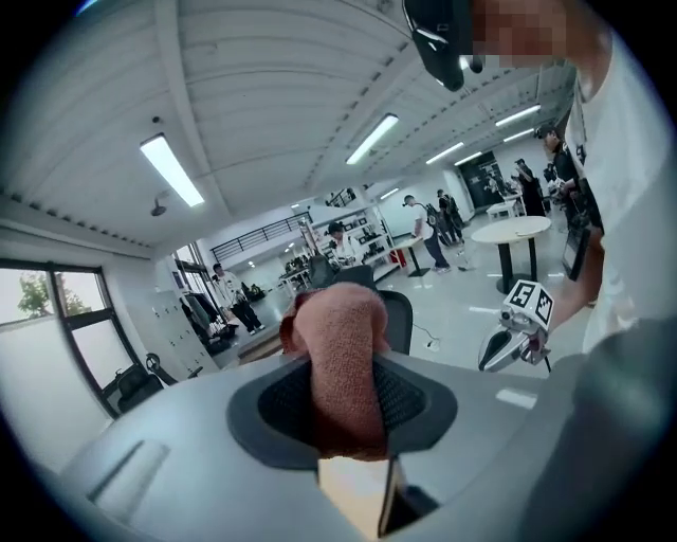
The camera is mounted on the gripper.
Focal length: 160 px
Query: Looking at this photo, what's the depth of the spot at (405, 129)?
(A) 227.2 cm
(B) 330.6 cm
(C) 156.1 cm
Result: A
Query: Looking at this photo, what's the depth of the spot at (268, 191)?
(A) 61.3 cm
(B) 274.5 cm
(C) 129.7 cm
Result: B
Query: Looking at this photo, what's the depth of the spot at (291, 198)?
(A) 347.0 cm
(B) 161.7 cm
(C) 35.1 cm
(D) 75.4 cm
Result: A
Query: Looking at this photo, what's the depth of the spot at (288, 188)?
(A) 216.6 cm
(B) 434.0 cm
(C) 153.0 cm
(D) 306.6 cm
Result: D
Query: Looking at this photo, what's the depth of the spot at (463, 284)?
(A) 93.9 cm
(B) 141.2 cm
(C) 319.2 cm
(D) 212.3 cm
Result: D
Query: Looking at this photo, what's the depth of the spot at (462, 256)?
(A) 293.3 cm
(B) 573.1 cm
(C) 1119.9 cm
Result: A
